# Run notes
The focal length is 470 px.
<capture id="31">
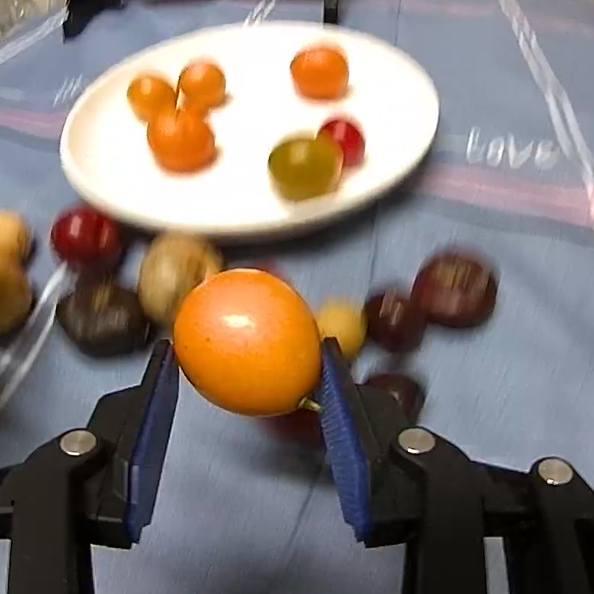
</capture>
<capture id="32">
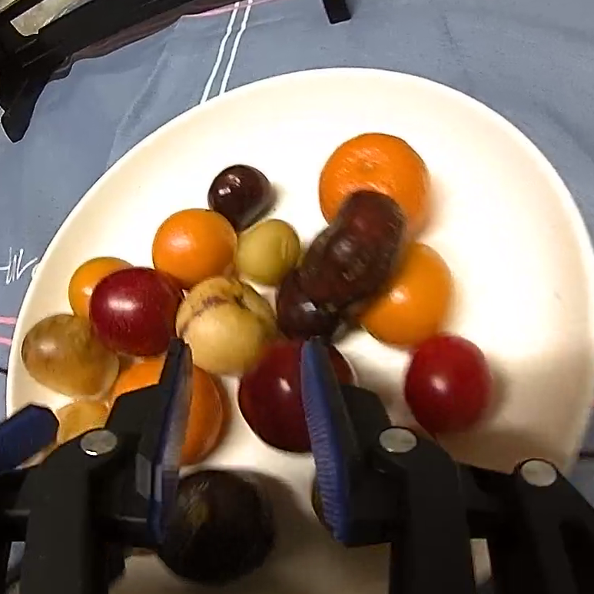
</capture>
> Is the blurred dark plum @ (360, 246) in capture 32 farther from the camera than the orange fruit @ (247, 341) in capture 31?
Yes
